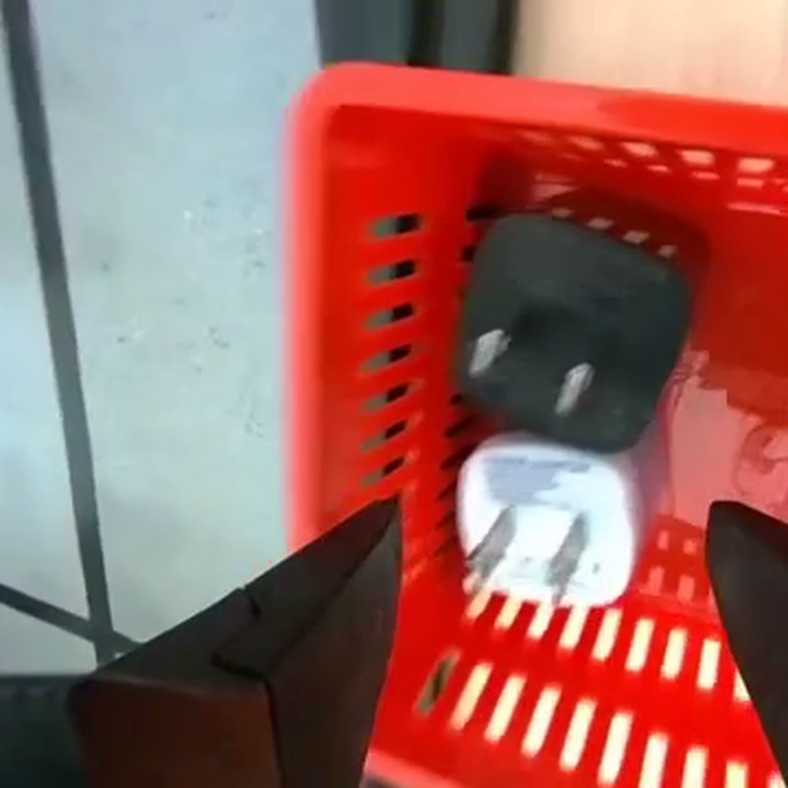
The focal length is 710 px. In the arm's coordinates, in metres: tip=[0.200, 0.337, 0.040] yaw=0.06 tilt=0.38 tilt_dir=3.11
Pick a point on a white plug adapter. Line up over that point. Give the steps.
White plug adapter: at (552, 508)
Spot straight below the gripper: (555, 522)
Gap right in the picture ≈ 0.000 m
Gap up in the picture ≈ 0.002 m
Picture right, in the arm's axes = (cos(yaw), sin(yaw)) = (cos(0.06), sin(0.06)) = (0.998, 0.060)
Picture up, in the arm's axes = (-sin(yaw), cos(yaw)) = (-0.060, 0.998)
Move = gap right × picture right + gap up × picture up = 0.000 × (0.998, 0.060) + 0.002 × (-0.060, 0.998) = (0.000, 0.002) m
New position = tip + move = (0.200, 0.337) + (0.000, 0.002) = (0.200, 0.339) m
Distance to move = √(0.000² + 0.002²) = 0.002 m
Lined up before moving (within 0.02 m)? 0.002 < 0.02, so yes
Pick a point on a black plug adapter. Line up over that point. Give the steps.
Black plug adapter: at (568, 329)
Spot straight below the gripper: (555, 522)
Gap right in the picture ≈ 0.002 m
Gap up in the picture ≈ 0.031 m
Picture right, in the arm's axes = (cos(yaw), sin(yaw)) = (cos(0.06), sin(0.06)) = (0.998, 0.060)
Picture up, in the arm's axes = (-sin(yaw), cos(yaw)) = (-0.060, 0.998)
Move = gap right × picture right + gap up × picture up = 0.002 × (0.998, 0.060) + 0.031 × (-0.060, 0.998) = (0.000, 0.031) m
New position = tip + move = (0.200, 0.337) + (0.000, 0.031) = (0.200, 0.368) m
Distance to move = √(0.000² + 0.031²) = 0.031 m
Lined up before moving (within 0.02 m)? 0.031 ≥ 0.02, so no
